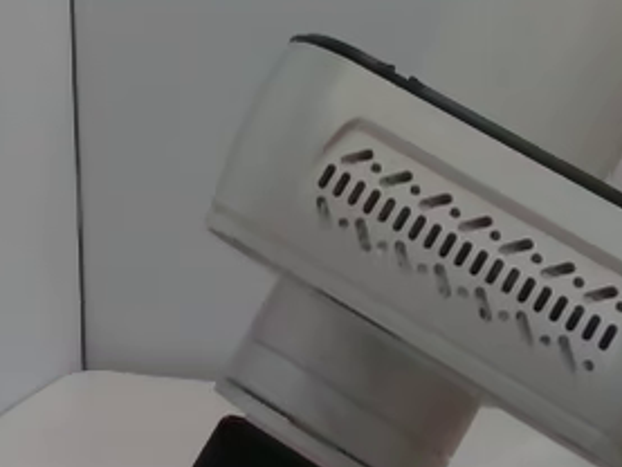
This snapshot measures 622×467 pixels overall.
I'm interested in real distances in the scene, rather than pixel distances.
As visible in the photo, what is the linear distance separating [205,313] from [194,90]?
0.541ft

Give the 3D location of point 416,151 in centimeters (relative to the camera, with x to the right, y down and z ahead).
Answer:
(2.5, -2.0, 32.8)

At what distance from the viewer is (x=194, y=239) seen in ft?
3.297

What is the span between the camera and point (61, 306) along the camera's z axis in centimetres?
100.2

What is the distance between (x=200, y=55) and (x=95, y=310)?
21.4 cm

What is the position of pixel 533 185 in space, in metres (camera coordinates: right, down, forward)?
(0.052, -0.012, 0.325)

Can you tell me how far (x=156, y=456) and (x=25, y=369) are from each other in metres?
0.148

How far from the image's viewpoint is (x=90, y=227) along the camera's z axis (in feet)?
3.356

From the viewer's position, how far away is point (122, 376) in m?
1.013

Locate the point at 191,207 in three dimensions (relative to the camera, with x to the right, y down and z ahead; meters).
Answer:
(-0.087, -0.019, 1.001)

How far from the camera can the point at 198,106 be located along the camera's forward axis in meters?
0.985

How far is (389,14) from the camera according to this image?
3.079 ft

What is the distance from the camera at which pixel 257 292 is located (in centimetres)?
100.2

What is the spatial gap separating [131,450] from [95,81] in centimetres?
28.4

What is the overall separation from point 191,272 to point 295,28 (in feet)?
0.649

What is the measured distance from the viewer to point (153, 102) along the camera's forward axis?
993mm

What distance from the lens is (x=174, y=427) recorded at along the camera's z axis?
905 mm
